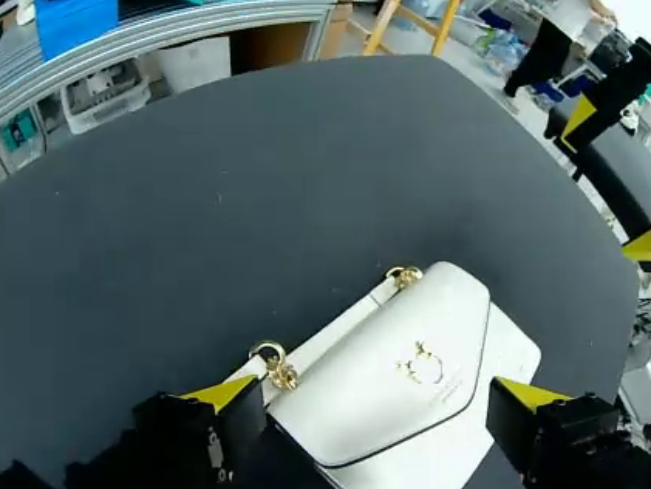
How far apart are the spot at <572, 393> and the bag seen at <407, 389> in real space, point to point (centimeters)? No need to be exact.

About 26 cm.

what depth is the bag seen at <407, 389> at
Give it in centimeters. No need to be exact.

About 21 cm.

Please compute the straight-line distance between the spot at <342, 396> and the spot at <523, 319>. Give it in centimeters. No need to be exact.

About 25 cm.

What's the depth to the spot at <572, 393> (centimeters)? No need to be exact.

About 28 cm.

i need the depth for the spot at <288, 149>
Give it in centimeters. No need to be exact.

About 38 cm.

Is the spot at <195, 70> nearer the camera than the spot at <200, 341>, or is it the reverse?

The spot at <200, 341>.

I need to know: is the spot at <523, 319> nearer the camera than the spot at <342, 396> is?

No.

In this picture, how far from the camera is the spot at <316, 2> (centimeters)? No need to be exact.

About 76 cm.

